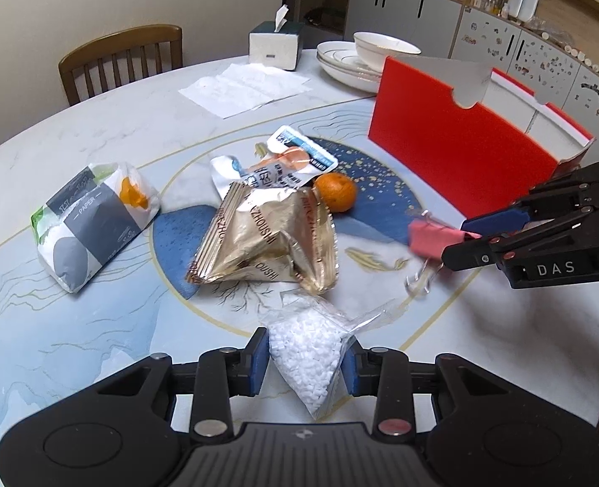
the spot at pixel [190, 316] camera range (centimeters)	19.6
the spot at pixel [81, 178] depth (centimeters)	19.7
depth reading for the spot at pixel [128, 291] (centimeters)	20.3
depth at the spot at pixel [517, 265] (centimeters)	13.1
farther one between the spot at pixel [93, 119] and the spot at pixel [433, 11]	spot at pixel [433, 11]
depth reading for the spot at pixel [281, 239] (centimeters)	19.5
